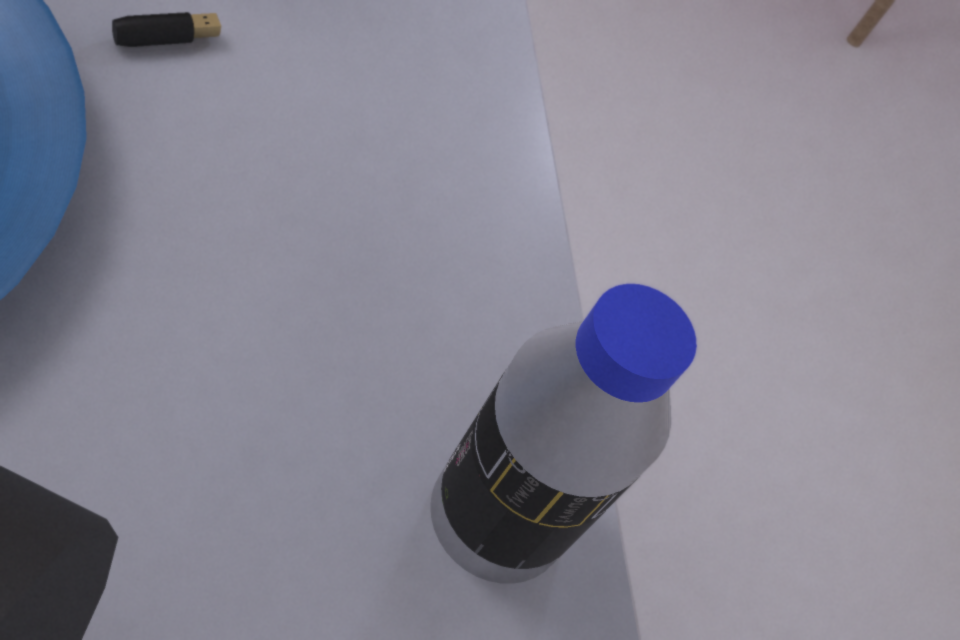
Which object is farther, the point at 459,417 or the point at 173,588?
the point at 459,417

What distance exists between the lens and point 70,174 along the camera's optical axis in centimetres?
38.3

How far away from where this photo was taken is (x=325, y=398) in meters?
0.39

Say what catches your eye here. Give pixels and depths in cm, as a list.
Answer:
- bottle (563, 435): 30.0 cm

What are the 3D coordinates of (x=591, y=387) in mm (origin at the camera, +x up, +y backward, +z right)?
(-18, -293, 30)

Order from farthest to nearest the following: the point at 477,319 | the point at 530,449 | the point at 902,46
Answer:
the point at 902,46 > the point at 477,319 > the point at 530,449

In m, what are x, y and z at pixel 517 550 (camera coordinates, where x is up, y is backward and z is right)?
(-0.075, -0.350, 0.012)

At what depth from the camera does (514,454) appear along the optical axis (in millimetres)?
314

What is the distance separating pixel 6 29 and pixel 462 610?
281 millimetres

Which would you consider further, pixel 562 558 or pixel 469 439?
pixel 562 558

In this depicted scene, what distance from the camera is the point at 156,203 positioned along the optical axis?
0.42 metres

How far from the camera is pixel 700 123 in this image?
5.625 ft

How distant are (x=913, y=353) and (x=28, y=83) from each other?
142.7 centimetres

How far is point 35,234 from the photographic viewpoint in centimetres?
36.8

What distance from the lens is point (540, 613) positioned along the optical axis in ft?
1.23

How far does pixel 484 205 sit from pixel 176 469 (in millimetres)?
178

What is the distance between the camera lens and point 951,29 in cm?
208.7
